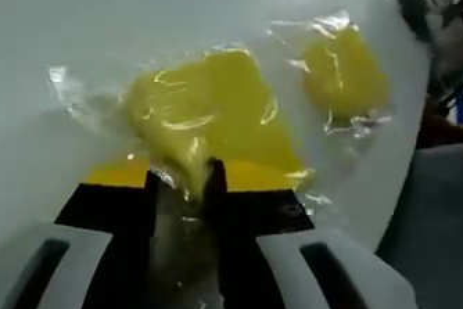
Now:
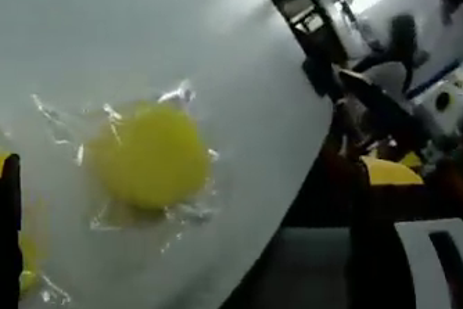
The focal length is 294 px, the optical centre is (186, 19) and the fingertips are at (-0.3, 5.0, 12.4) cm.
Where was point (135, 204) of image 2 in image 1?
[341, 111]
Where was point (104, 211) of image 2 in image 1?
[330, 117]
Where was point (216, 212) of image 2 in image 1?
[388, 120]
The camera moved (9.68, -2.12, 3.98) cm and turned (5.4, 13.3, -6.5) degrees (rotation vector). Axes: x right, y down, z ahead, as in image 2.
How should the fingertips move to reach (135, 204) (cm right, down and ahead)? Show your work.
Match in image 1: (341, 111)
Lens distortion: too large to triangulate
Depth by eye: about 17.7 cm
Right of the camera: about -3.7 cm
Down from the camera: about 13.1 cm
Offset = (right, down, depth) - fingertips = (-3.7, 13.1, 17.7) - (-0.3, 5.0, 12.4) = (-3.4, 8.1, 5.3) cm
Would the fingertips close on that exact spot? no
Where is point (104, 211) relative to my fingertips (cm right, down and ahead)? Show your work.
Match in image 1: (330, 117)
Lens distortion: too large to triangulate
Depth by eye: about 15.8 cm
Right of the camera: about -5.4 cm
Down from the camera: about 12.6 cm
Offset = (right, down, depth) - fingertips = (-5.4, 12.6, 15.8) - (-0.3, 5.0, 12.4) = (-5.1, 7.6, 3.4) cm
Would the fingertips close on that exact spot? no
